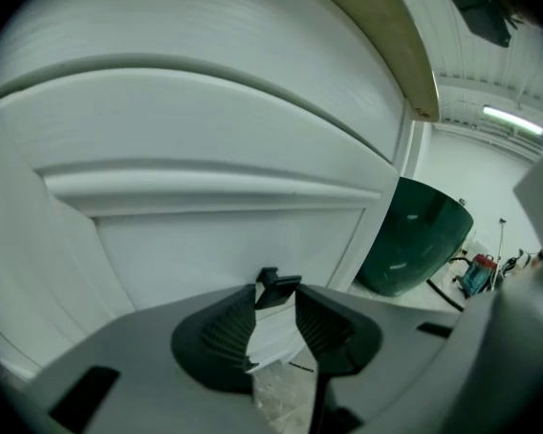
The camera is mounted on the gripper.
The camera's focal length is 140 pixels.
The real-world distance between the surface at (401, 181) and the surface at (391, 229) is approximately 26.4 centimeters.
The photo places the surface at (378, 260) at a depth of 65.3 centimeters.
The surface at (312, 333) lies at roughly 7.2 centimeters from the camera.
The straight-line distance between the surface at (386, 241) and the surface at (389, 269) is 17.9 centimeters.
The camera is separated from the surface at (389, 269) by 62.1 centimeters.
The camera is separated from the surface at (391, 229) by 55.3 centimeters.
From the lens, the surface at (386, 241) is about 59.1 centimeters away.
